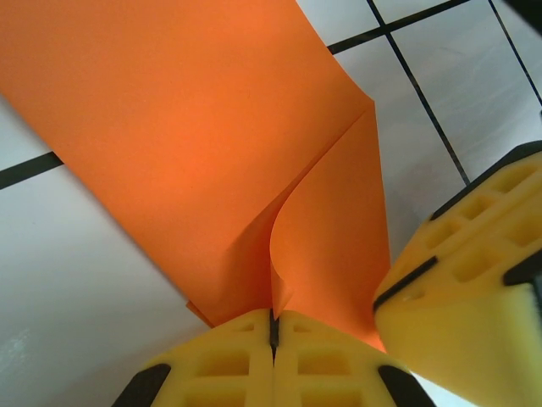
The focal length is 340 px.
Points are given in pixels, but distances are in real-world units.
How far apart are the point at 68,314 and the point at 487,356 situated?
92mm

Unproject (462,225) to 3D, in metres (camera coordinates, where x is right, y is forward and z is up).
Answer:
(0.053, 0.091, -0.006)

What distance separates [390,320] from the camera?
0.281 feet

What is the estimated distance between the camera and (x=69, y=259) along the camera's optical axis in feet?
0.261

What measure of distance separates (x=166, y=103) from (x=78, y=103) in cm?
2.3

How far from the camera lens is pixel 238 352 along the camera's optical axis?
0.071 metres

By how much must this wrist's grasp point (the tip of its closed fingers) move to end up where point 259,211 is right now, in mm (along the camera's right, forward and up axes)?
(-4, 9, 32)

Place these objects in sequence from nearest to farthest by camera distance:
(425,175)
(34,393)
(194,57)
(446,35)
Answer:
(34,393) → (194,57) → (425,175) → (446,35)

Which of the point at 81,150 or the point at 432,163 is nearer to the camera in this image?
the point at 81,150

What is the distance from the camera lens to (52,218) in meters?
0.080

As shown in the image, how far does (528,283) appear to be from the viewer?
0.059 metres

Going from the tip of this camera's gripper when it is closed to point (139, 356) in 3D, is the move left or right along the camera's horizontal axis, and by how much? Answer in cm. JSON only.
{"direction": "left", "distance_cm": 3.4}

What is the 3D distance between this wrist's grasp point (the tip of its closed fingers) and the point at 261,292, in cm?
1.0

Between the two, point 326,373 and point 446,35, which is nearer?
point 326,373

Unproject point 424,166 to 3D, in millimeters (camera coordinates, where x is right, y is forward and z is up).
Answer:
(66, 142, 16)

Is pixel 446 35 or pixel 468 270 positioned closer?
pixel 468 270

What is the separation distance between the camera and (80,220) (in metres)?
0.082

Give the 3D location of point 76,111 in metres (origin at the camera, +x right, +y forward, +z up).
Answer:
(-0.049, 0.085, 0.024)

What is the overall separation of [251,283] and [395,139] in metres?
0.086

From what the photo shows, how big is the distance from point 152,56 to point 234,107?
0.090 feet

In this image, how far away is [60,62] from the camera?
85 millimetres

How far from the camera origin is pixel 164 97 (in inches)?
3.80

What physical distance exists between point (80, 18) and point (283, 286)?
92mm

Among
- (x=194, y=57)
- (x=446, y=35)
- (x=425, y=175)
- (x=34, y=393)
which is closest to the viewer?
(x=34, y=393)

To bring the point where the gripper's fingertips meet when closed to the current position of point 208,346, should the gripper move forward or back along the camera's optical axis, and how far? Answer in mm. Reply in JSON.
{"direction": "back", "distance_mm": 22}

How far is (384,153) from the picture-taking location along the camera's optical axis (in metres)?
0.132

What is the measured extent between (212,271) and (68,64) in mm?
66
